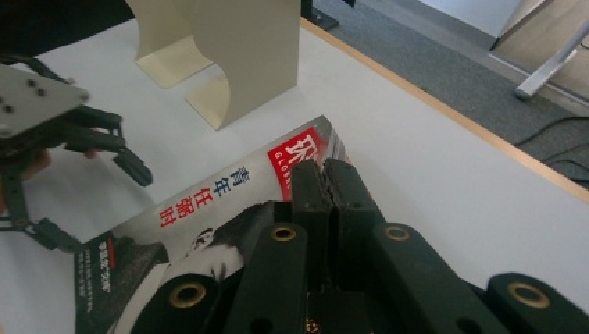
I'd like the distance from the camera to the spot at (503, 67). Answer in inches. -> 58.0 inches
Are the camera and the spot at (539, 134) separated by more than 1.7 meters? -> nope
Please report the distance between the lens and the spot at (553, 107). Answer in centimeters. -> 133.8 centimeters
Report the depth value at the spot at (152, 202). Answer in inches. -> 12.8 inches
